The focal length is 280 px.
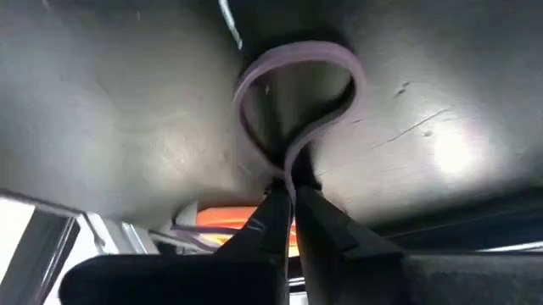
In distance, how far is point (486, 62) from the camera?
62mm

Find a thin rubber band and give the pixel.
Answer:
(297,85)

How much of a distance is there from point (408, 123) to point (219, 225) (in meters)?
0.09

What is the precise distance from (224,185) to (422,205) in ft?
0.29

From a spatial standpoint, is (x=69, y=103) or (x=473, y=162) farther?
(x=473, y=162)

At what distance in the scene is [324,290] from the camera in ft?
0.22

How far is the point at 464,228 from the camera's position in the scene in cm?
12.9

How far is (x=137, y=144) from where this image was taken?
85 millimetres

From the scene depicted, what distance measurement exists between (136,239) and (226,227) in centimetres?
5.2

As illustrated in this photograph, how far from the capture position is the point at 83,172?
98mm

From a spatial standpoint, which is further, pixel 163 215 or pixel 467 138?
pixel 163 215

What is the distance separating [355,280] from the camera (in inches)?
1.95

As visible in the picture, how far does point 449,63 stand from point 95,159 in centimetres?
10.6

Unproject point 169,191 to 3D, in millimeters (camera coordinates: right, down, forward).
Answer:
(-41, 16, 110)

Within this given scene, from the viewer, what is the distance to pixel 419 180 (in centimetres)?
10.5

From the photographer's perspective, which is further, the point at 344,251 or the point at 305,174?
the point at 305,174

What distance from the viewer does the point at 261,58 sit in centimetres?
6.0

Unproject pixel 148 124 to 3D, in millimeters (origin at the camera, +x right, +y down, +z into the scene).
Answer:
(-34, -8, 77)
